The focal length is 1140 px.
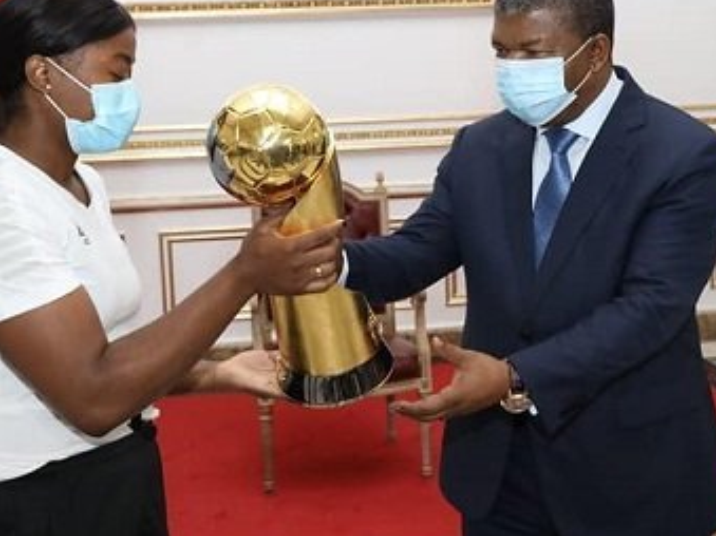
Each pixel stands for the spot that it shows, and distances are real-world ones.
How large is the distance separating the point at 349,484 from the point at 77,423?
8.19 feet

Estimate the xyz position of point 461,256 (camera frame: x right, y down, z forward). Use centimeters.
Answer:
(17, -2, 189)

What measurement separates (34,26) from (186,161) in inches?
134

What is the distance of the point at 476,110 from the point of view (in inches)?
198

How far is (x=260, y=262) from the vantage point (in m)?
1.40

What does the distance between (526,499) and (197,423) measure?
2923 mm

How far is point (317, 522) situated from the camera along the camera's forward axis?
11.5ft

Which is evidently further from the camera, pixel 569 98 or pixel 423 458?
pixel 423 458

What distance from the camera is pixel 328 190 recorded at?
157cm

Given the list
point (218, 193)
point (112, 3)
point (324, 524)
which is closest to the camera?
point (112, 3)

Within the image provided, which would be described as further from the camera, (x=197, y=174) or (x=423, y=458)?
(x=197, y=174)

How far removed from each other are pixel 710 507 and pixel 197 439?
9.37ft

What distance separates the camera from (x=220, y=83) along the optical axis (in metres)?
4.92

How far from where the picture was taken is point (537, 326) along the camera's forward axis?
1700 mm

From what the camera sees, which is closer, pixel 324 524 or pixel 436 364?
pixel 324 524

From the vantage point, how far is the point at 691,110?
5.14 m

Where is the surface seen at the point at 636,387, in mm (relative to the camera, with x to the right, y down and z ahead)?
(419, 179, 1710)

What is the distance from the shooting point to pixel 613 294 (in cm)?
169

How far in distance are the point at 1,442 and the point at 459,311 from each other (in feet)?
12.6

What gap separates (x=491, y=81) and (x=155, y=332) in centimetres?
382

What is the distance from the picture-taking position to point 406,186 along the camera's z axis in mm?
5050

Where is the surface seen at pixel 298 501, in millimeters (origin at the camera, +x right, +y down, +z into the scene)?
(-188, 745, 3694)

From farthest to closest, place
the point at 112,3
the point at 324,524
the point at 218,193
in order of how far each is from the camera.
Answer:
the point at 218,193 > the point at 324,524 > the point at 112,3
